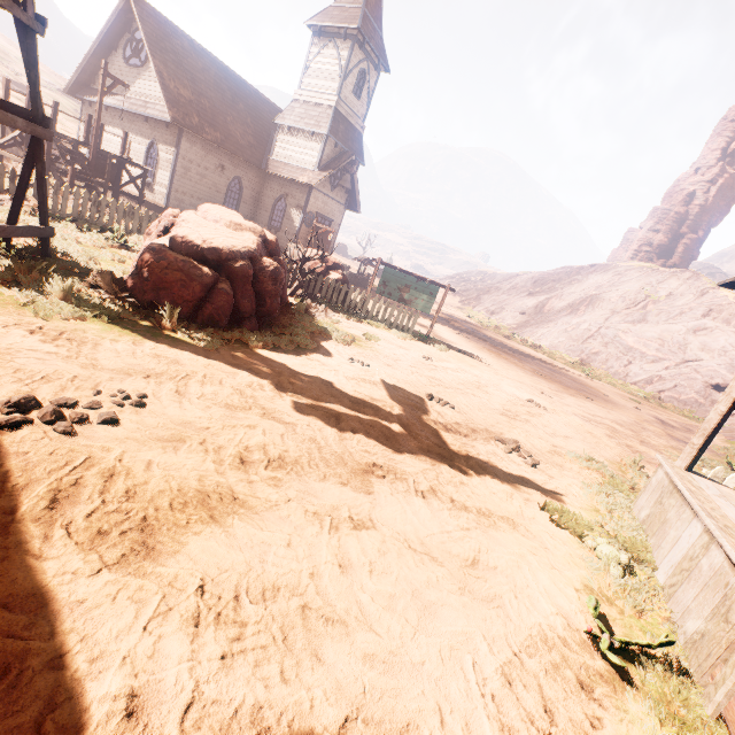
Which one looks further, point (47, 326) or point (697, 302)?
point (697, 302)

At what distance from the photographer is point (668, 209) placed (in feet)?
192

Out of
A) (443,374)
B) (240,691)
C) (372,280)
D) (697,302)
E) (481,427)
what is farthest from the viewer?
(697,302)

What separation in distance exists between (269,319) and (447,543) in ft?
19.7

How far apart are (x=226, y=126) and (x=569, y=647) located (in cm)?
2656

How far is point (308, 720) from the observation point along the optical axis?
5.97 ft

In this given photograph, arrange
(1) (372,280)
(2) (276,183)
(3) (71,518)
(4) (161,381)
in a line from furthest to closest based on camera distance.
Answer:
(2) (276,183)
(1) (372,280)
(4) (161,381)
(3) (71,518)

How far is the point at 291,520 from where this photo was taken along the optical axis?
9.98 feet

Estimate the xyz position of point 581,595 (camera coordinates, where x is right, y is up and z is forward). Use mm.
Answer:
(2010, -2140, 3449)

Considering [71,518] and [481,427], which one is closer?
[71,518]

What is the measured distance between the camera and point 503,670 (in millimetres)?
2424

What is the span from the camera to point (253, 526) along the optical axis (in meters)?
2.83

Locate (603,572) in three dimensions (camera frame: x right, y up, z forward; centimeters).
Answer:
(251, -218, 391)

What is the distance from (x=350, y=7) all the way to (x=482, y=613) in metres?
29.2

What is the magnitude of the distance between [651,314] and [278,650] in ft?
138

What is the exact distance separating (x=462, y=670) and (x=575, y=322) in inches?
1638

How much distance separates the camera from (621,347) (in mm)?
32719

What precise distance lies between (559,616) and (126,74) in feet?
96.8

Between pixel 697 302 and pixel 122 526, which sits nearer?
pixel 122 526

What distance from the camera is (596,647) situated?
2932 millimetres

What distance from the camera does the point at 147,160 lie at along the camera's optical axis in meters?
20.3

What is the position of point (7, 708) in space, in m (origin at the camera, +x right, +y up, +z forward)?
(-1.47, -1.39, 1.50)

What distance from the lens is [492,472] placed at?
526cm
